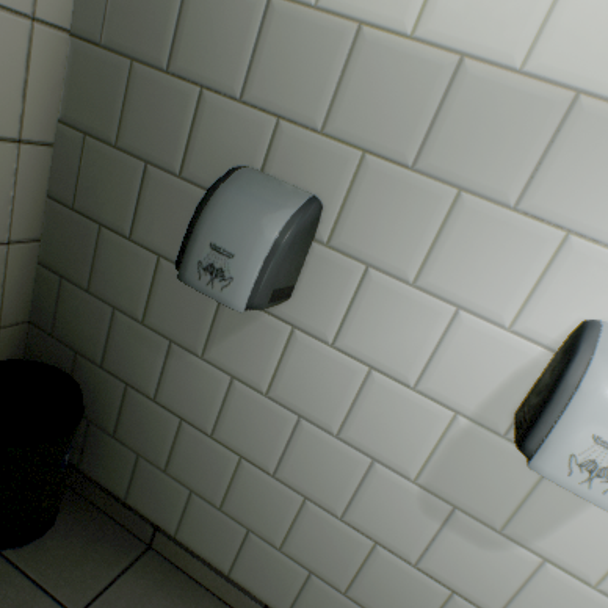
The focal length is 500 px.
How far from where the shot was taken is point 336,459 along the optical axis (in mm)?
1485

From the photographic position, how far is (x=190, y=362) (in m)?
1.62

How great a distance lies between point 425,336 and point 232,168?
0.68m

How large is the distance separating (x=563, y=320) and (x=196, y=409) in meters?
1.10

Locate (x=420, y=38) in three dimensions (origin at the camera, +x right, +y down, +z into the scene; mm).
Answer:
(253, -584, 1219)

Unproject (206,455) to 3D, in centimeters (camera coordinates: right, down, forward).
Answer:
(-34, 53, 167)

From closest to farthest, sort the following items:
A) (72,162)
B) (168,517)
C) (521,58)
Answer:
1. (521,58)
2. (72,162)
3. (168,517)

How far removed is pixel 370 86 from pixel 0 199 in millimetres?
1167

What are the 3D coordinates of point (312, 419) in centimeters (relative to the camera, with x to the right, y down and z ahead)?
(2, 35, 149)

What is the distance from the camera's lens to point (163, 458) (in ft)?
5.72

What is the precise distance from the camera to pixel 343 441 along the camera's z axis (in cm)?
146

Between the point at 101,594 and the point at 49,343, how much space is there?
934 mm

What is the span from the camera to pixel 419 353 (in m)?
1.34

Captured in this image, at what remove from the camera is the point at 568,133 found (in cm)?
115

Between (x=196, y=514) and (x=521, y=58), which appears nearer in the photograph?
(x=521, y=58)

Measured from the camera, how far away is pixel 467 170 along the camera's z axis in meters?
1.23

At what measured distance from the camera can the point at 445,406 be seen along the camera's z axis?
4.39ft

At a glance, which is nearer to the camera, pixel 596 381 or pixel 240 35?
pixel 596 381

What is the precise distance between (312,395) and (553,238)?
73 centimetres

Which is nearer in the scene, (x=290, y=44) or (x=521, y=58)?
(x=521, y=58)

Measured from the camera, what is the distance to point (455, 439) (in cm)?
134

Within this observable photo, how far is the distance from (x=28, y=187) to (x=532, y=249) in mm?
1513

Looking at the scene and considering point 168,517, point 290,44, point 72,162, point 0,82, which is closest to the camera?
point 290,44
